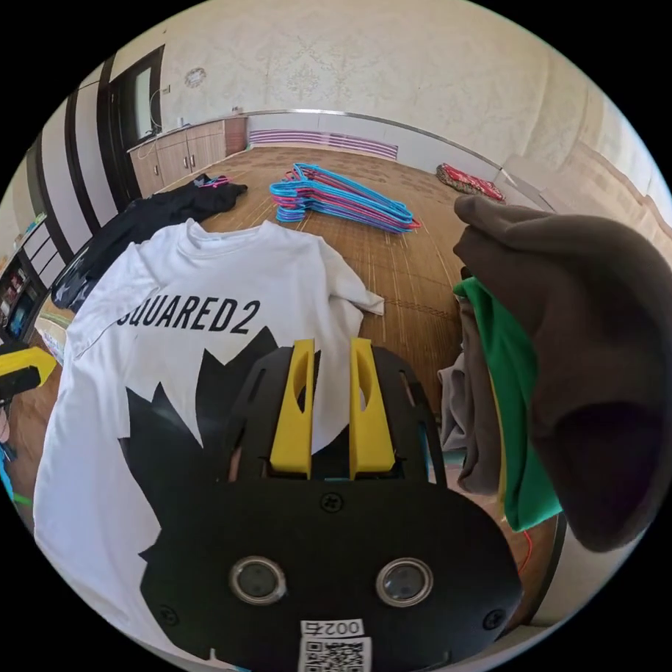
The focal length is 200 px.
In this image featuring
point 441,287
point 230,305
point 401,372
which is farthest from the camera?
point 441,287

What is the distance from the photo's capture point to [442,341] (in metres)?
0.290

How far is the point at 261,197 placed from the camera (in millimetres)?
504

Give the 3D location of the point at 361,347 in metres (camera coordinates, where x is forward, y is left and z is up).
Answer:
(0.107, -0.013, -0.006)

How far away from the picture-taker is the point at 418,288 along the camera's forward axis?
352mm

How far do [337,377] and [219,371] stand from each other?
0.422 feet

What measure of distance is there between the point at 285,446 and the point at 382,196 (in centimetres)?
51.4

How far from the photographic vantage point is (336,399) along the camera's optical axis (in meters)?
0.198

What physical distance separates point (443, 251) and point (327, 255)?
0.333 metres

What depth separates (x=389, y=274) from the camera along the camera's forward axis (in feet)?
1.176

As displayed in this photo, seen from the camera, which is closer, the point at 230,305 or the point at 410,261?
the point at 230,305

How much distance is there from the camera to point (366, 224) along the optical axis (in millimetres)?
469

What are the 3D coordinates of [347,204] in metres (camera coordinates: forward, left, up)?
(0.411, -0.027, 0.295)

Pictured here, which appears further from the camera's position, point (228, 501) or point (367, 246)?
point (367, 246)

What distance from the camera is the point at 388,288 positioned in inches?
13.20

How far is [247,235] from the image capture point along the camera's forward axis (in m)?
0.359

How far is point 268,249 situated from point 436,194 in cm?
100.9

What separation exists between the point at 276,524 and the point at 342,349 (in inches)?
7.85

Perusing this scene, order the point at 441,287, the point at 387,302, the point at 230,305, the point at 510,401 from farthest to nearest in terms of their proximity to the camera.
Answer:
the point at 441,287 > the point at 387,302 > the point at 230,305 > the point at 510,401

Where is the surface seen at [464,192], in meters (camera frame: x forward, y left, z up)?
(1.080, -0.901, 1.014)

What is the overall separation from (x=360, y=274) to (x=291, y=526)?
34.7cm

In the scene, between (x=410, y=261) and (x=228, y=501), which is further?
(x=410, y=261)

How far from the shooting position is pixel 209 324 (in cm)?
23.5
